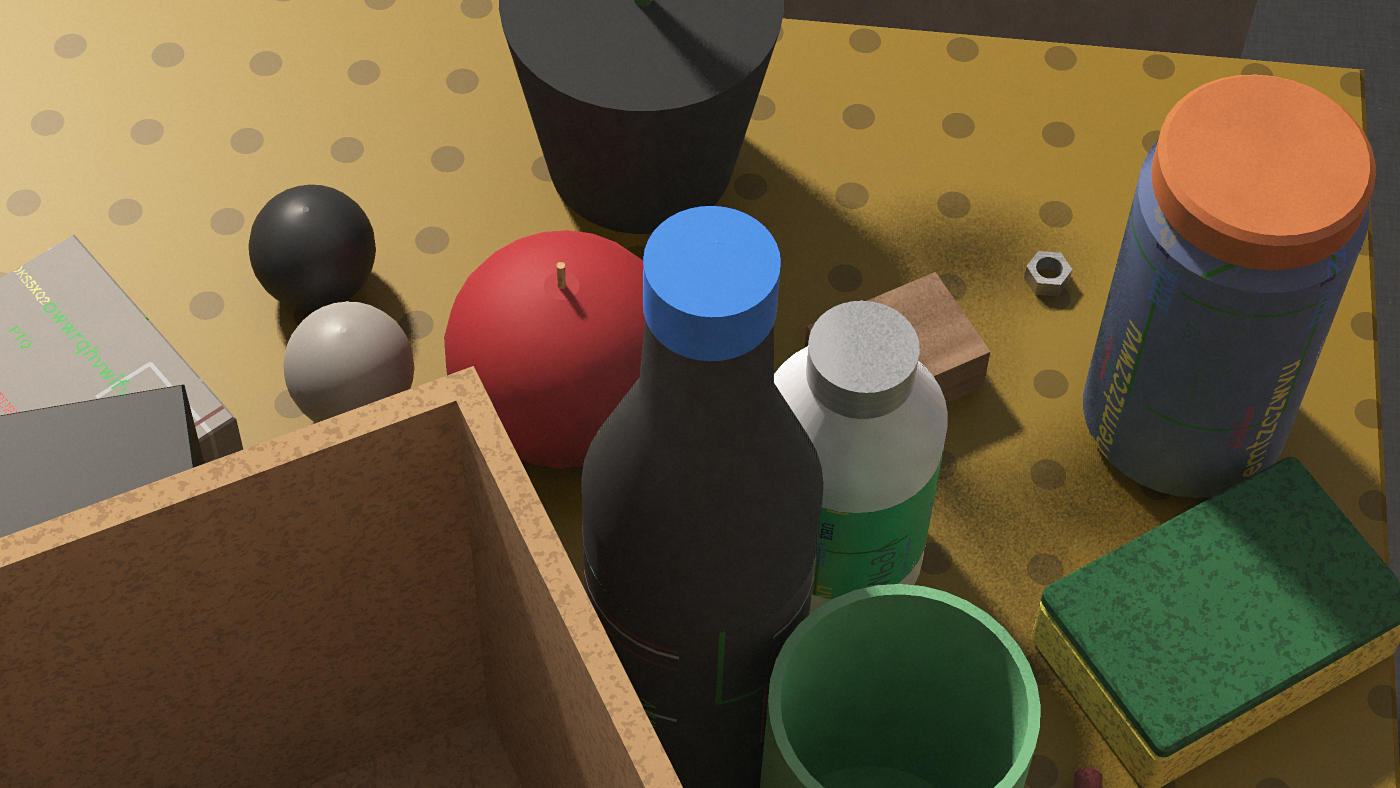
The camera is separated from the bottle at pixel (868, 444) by 72 cm.
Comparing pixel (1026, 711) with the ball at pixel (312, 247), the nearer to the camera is pixel (1026, 711).
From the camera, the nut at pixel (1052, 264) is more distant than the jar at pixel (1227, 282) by 14 cm.
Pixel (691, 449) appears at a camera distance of 62 cm.
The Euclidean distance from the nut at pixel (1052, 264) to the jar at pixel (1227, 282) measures 14 cm.
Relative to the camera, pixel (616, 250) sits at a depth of 79 cm.
